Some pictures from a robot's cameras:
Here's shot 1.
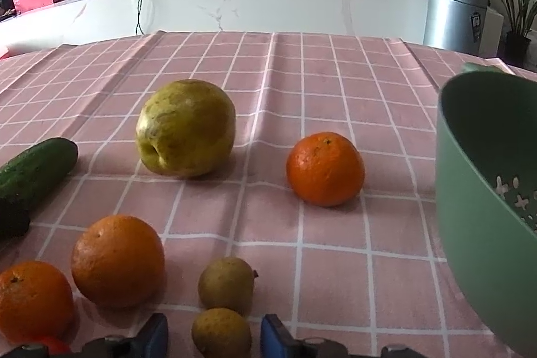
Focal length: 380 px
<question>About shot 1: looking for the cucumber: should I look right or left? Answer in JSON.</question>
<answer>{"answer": "left"}</answer>
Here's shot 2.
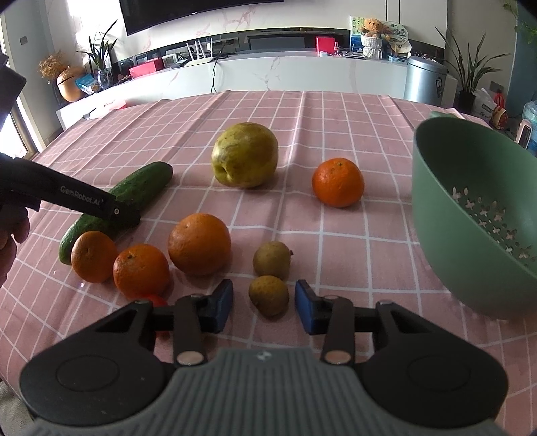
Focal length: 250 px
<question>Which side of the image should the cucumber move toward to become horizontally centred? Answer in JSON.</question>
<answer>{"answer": "right"}</answer>
